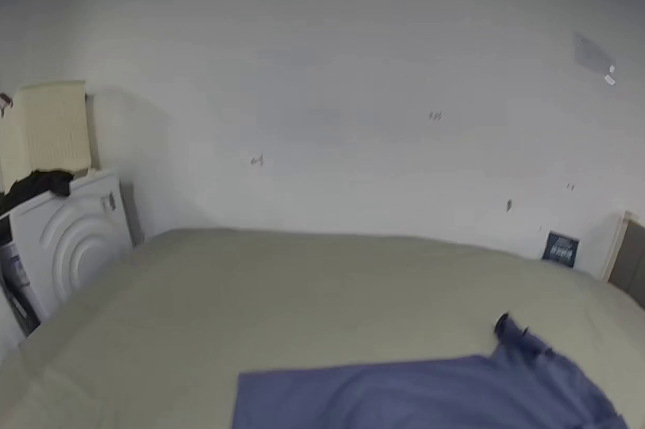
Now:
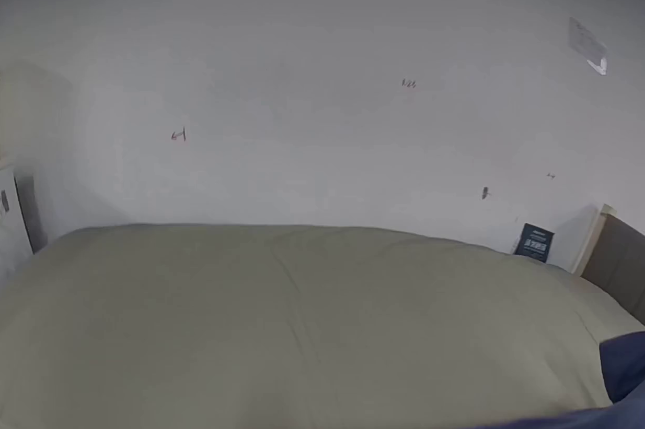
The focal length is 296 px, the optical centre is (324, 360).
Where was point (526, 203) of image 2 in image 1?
[547, 213]
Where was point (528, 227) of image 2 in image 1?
[552, 235]
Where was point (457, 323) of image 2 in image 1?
[457, 300]
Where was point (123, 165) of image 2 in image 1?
[210, 180]
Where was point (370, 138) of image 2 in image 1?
[406, 162]
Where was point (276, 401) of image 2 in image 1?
[318, 329]
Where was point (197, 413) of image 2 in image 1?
[269, 332]
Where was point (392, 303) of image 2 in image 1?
[409, 285]
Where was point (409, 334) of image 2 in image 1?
[415, 303]
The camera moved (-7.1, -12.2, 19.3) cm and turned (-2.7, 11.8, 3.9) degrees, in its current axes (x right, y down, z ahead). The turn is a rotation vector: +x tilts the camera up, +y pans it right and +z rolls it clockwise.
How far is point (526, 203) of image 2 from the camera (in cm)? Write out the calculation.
In image 1: (547, 213)
Lens distortion: too large to triangulate
Depth ≈ 82.0 cm
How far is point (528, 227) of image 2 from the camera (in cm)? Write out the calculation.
In image 1: (552, 235)
Lens distortion: too large to triangulate
Depth ≈ 88.5 cm
